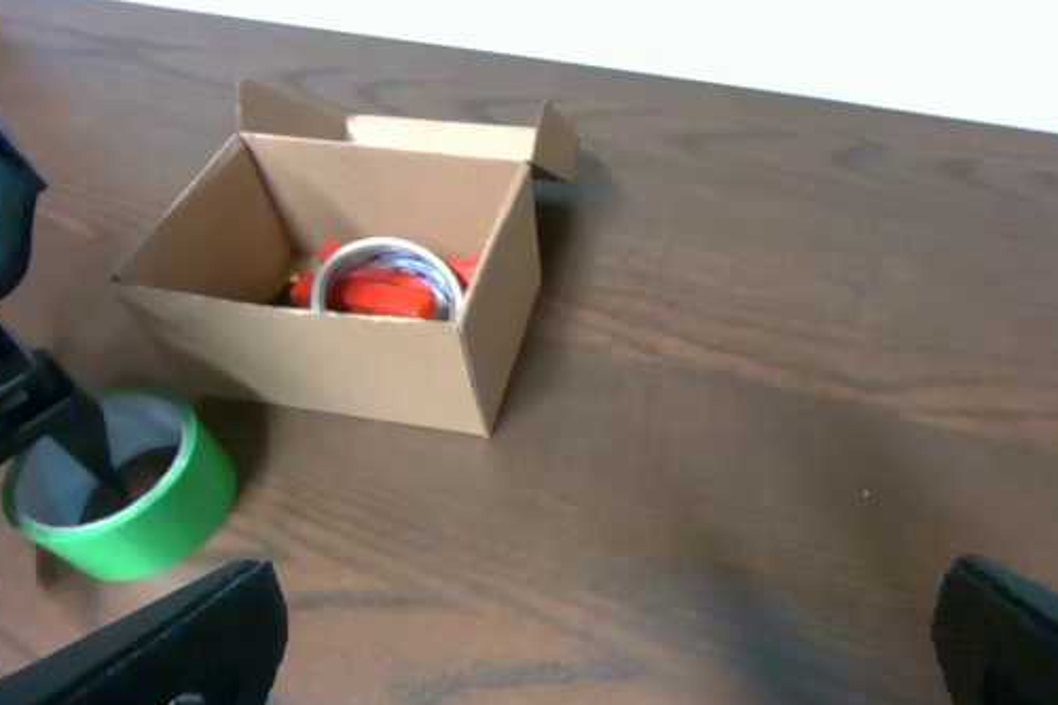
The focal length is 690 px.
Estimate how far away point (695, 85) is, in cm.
65.1
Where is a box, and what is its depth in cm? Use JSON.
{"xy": [318, 178], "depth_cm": 44.8}
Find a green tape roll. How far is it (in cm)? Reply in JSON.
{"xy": [125, 545], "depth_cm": 32.8}
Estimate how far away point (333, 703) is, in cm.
31.3
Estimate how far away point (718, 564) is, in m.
0.35
